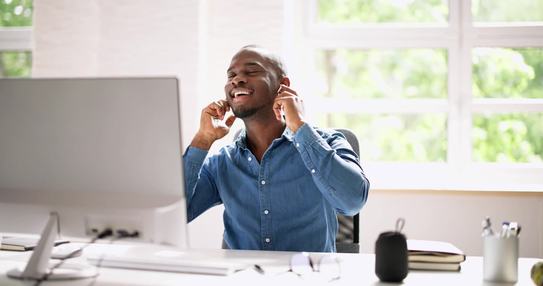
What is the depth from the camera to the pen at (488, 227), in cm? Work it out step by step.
Opposite edges: (487, 216), (488, 235)
Real span across the line of sight ≈ 4.7 cm
Apparent span = √((488 − 487)² + (235 − 216)²) = 19 px
Focal length ≈ 460 px
Depth = focal length × real span / apparent span = 460 × 4.7 / 19 = 113.8 cm
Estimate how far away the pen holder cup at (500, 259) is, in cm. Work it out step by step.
Opposite edges: (500, 236), (500, 283)
Real span across the line of sight ≈ 10.8 cm
Apparent span = 283 − 236 = 47 px
Depth = focal length × real span / apparent span = 460 × 10.8 / 47 = 105.7 cm
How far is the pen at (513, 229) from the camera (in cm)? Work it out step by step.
Opposite edges: (515, 221), (515, 236)
Real span across the line of sight ≈ 3.6 cm
Apparent span = 236 − 221 = 15 px
Depth = focal length × real span / apparent span = 460 × 3.6 / 15 = 110.4 cm
